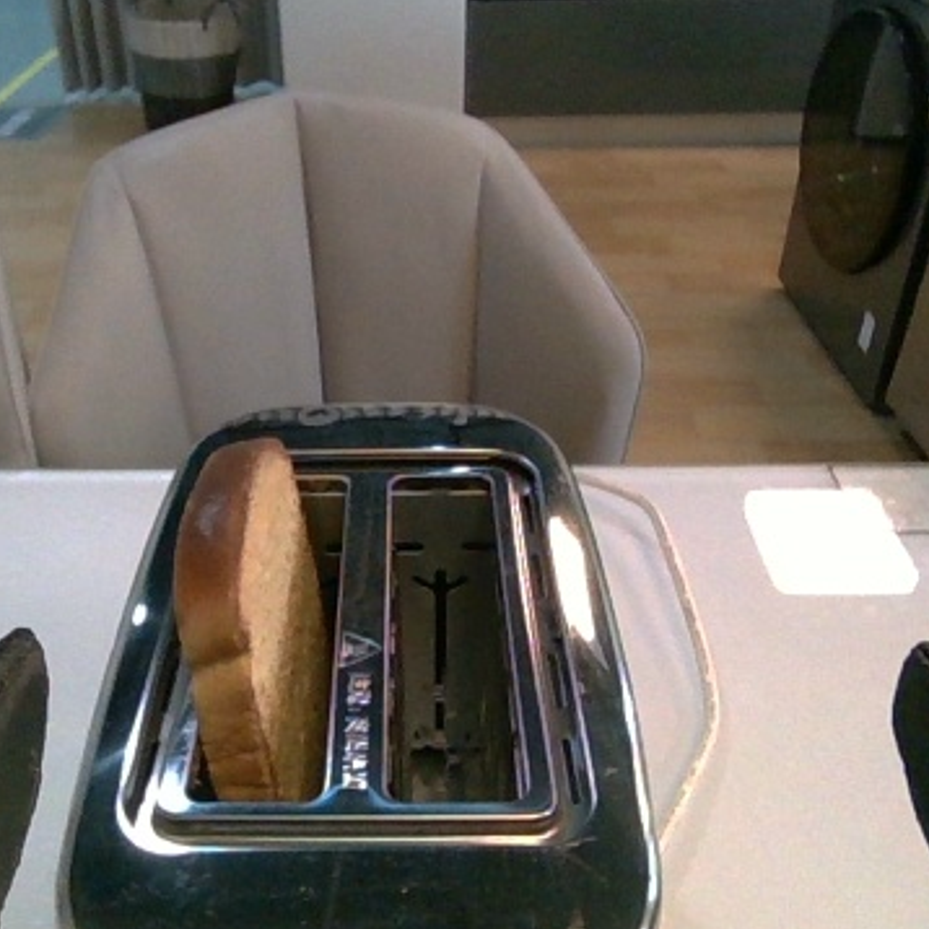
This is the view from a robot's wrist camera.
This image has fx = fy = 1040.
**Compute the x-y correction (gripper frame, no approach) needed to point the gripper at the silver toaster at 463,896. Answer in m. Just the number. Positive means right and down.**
(0.010, 0.141)

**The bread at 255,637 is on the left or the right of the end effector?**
left

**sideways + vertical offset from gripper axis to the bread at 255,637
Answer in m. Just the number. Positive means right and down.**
(-0.044, 0.118)

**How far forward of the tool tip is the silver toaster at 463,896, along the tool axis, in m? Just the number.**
0.078

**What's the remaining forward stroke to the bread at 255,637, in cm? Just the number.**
14.2

